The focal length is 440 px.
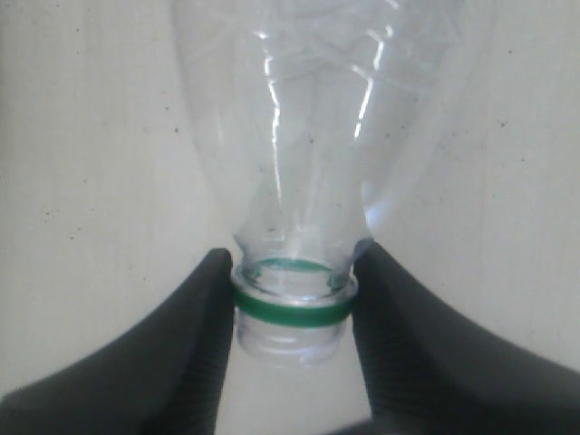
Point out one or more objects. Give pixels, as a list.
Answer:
- plastic water bottle (308,136)

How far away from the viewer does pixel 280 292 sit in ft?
0.364

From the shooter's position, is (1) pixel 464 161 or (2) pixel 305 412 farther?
(2) pixel 305 412

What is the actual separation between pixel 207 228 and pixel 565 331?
0.427ft

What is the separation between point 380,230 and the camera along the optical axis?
15.7cm

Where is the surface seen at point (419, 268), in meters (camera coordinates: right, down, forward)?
(0.045, 0.025, 0.155)

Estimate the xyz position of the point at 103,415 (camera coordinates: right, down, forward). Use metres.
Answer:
(-0.023, 0.027, 0.056)

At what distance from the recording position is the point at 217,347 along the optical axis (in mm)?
101

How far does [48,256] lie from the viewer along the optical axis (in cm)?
21.7

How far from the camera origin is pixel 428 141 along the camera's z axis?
0.485 ft

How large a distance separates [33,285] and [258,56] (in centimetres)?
16.1

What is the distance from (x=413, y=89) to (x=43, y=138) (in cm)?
16.4

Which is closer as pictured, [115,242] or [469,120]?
[469,120]

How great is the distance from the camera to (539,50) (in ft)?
0.435

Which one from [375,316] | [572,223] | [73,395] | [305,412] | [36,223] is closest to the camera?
[73,395]

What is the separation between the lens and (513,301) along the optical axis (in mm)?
146

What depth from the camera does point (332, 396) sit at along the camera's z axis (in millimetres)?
174

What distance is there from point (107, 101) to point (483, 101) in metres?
0.146
